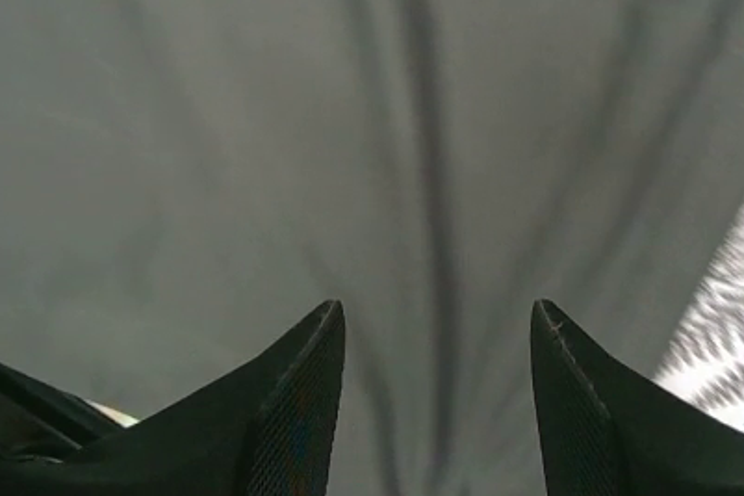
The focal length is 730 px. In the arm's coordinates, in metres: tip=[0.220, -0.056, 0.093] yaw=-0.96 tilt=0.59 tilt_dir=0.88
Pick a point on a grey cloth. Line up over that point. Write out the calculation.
Grey cloth: at (221, 49)
Going straight down, the gripper lands at: (486, 204)
Gap right in the picture ≈ -0.084 m
Gap up in the picture ≈ 0.047 m
Picture right, in the arm's axes = (cos(yaw), sin(yaw)) = (cos(-0.96), sin(-0.96)) = (0.574, -0.819)
Picture up, in the arm's axes = (-sin(yaw), cos(yaw)) = (0.819, 0.574)
Move = gap right · picture right + gap up · picture up = -0.084 · (0.574, -0.819) + 0.047 · (0.819, 0.574) = (-0.010, 0.096) m
New position = tip + move = (0.220, -0.056) + (-0.010, 0.096) = (0.210, 0.040) m
Distance to move = √((-0.010)² + 0.096²) = 0.097 m
Lined up to begin with (within 0.02 m)? 0.097 ≥ 0.02, so no
